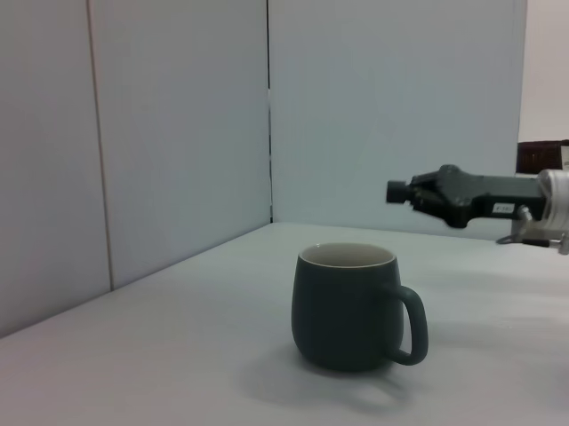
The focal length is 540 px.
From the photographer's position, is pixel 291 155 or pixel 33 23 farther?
pixel 291 155

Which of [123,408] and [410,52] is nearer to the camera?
[123,408]

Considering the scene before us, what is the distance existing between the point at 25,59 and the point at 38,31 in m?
0.033

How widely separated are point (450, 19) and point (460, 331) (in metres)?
0.487

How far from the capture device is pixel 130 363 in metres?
0.458

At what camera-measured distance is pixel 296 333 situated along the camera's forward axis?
45.4cm

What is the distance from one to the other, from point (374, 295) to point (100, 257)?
33.6cm

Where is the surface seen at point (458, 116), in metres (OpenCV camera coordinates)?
(0.267, -0.147, 0.810)

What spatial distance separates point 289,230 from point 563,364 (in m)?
0.534

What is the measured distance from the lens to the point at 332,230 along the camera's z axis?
0.914 metres

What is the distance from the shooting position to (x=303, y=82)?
0.908m

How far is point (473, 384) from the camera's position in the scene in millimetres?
412

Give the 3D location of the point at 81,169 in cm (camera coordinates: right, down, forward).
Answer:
(-20.8, -4.8, 57.5)

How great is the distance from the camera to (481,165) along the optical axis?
2.660ft

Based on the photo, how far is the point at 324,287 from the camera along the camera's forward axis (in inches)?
16.55

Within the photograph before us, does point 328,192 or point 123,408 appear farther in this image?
point 328,192

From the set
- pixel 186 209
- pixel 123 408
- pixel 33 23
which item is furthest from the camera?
pixel 186 209

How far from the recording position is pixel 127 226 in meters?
0.646

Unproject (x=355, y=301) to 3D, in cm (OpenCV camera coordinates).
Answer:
(5.9, 6.6, 41.4)

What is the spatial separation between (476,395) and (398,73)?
1.841ft

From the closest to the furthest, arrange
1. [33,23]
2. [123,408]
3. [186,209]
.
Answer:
[123,408] < [33,23] < [186,209]

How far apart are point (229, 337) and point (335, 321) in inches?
4.94

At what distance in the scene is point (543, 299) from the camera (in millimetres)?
581
